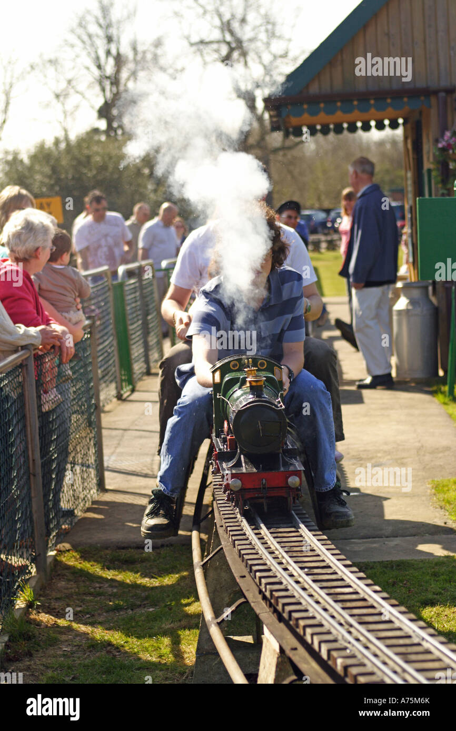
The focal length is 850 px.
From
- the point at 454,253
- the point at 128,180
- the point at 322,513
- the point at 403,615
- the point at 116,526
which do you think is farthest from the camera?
the point at 128,180

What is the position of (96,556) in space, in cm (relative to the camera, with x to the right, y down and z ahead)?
(-85, 123, 545)

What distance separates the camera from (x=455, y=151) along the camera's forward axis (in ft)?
30.2

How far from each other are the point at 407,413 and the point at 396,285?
96.6 inches

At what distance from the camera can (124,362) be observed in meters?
10.5

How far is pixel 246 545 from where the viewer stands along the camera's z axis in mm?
3672

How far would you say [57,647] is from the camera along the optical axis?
4.25 metres

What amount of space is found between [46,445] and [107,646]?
58.2 inches

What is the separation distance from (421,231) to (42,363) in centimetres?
381

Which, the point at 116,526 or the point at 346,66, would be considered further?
the point at 346,66

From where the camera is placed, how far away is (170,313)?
19.5 feet

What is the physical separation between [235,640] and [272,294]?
1909mm

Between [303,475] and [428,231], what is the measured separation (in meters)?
2.67

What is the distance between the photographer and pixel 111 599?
4855mm

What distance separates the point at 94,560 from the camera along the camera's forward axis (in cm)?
539

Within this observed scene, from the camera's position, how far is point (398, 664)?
2600 millimetres

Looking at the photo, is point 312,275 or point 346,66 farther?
point 346,66

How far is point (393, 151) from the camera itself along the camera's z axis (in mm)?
59938

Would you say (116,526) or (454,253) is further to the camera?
(454,253)

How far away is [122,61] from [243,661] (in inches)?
392

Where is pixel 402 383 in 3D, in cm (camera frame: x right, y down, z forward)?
(206, 21, 998)

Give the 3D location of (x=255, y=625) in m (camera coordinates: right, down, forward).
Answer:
(0.14, 1.30, 4.23)

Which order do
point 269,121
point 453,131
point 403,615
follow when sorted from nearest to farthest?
point 403,615 → point 453,131 → point 269,121
